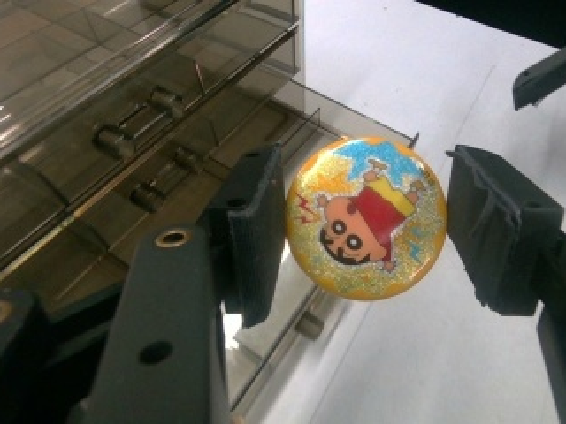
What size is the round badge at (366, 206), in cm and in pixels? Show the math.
True size ≈ 4.0 cm
Edges: (366, 138), (366, 299)
Size in pixels = 299 − 138 = 161 px
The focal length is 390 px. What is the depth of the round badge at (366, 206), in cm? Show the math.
Distance = focal length × true size ÷ size in pixels = 390 × 4.0 ÷ 161 = 9.7 cm
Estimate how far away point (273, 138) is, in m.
0.256
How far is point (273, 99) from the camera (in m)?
0.266
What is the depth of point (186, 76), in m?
0.159
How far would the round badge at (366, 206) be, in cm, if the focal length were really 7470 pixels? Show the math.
Distance = focal length × true size ÷ size in pixels = 7470 × 4.0 ÷ 161 = 185.6 cm
